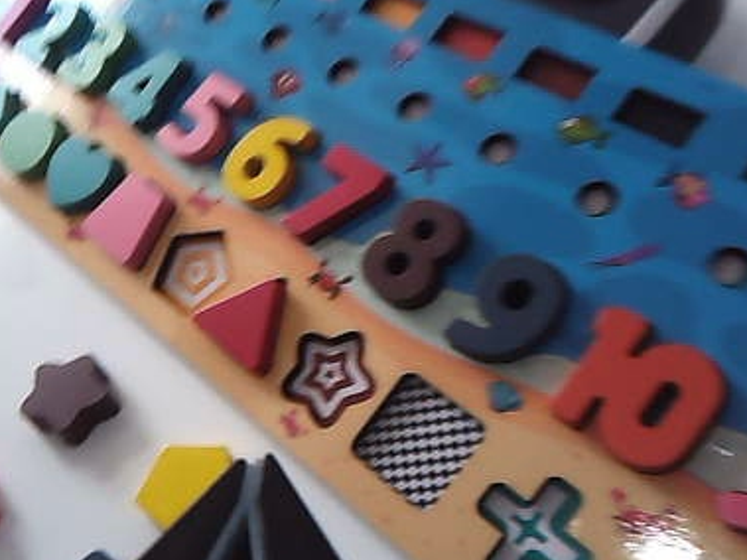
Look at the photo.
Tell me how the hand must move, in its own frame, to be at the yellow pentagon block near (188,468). left: 3.1 centimetres, then down: 8.8 centimetres, then forward: 13.8 centimetres
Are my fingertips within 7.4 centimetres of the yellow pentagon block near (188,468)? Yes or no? no
